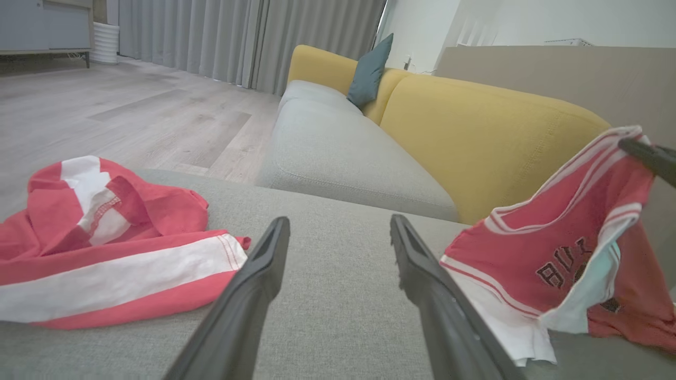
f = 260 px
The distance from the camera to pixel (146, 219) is 24 cm.
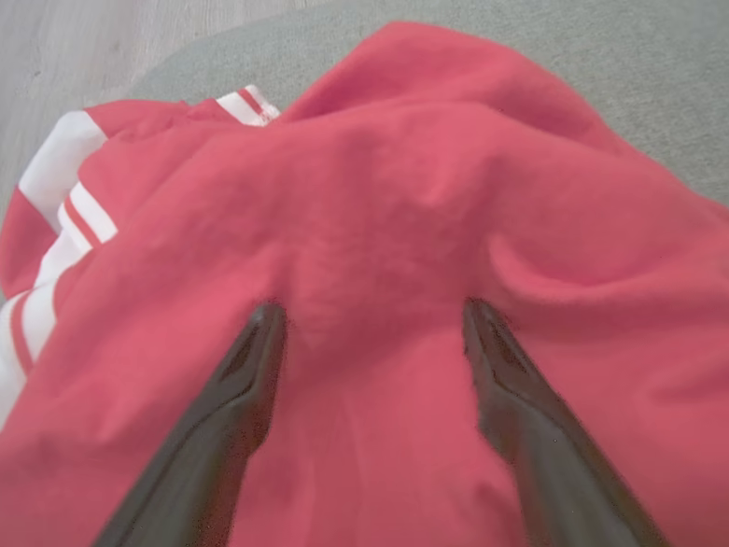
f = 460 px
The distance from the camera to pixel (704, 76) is 17 cm.
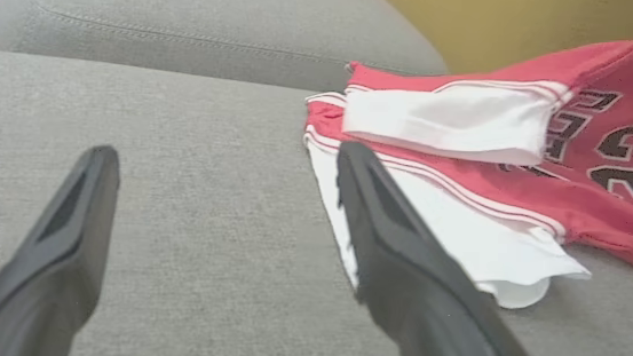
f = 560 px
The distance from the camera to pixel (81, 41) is 50 cm.
